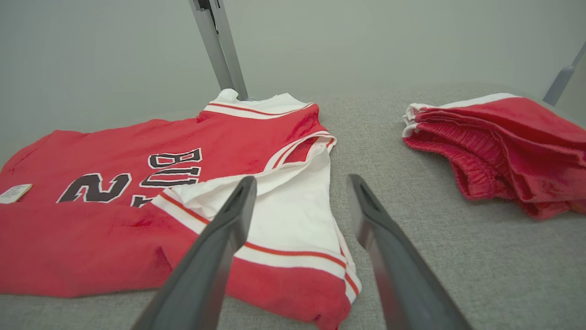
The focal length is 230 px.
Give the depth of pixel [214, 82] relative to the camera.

65.1cm

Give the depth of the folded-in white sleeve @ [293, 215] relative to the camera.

16.8cm

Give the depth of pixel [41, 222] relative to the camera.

20.0cm

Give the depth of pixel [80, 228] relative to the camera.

18.8cm

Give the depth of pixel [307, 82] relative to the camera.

63.5cm

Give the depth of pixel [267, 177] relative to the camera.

19.0cm

